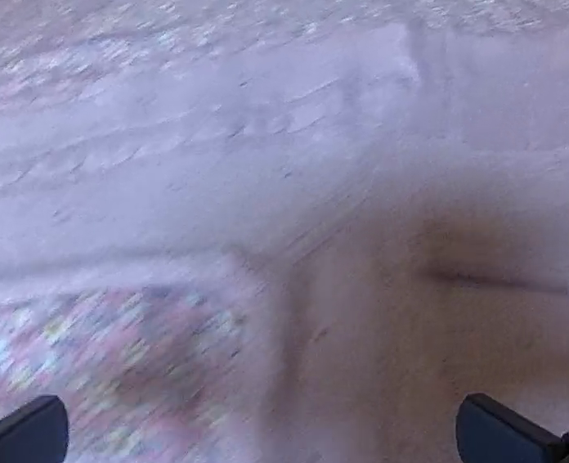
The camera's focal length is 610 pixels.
Input: please estimate depth for the pale pink knitted garment @ (x=172, y=125)
Tell me briefly.
Output: 11.2 in or so.
Input: Judging from the image, how far is point (x=516, y=275) from the pale pink knitted garment @ (x=172, y=125)? Tell me briefly.
Output: It's about 6.7 in.
Input: How far off is point (x=47, y=304) from point (x=262, y=261)? Tell me briefly.
Output: Around 3.3 in.
